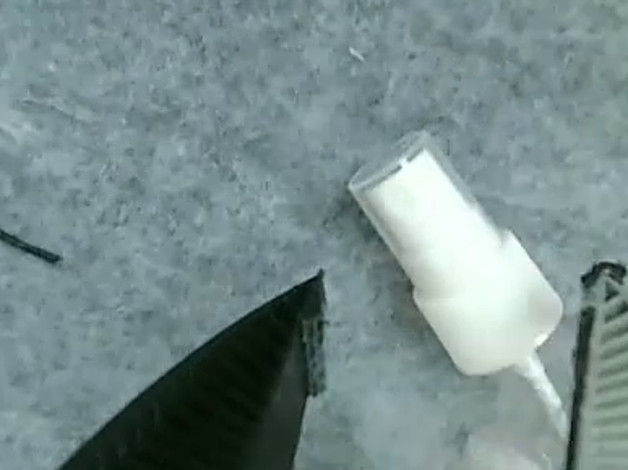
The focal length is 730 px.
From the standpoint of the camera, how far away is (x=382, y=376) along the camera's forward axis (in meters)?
0.155

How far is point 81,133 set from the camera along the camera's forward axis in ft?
0.458

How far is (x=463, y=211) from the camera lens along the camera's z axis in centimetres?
12.9

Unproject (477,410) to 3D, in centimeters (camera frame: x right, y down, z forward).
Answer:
(3.5, 3.7, 15.7)

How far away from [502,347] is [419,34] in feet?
0.194

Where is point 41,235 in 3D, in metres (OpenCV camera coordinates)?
(-0.054, 0.000, 0.147)

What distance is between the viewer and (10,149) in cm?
14.1

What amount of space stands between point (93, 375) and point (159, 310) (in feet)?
0.069

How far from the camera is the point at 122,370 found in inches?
6.16

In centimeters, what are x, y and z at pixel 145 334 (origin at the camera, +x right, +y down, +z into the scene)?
(-3.5, 2.0, 15.3)

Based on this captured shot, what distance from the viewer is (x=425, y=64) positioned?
13.2 centimetres

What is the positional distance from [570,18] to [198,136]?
0.235 ft

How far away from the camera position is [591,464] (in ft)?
0.280

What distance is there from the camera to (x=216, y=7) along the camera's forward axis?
5.14 inches

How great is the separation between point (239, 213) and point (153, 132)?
22 millimetres

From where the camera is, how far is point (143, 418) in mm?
99

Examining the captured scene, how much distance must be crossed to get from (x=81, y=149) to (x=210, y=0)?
3.8cm

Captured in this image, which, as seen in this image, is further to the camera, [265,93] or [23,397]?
[23,397]

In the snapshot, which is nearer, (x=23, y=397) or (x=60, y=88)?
(x=60, y=88)

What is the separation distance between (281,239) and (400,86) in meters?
0.038
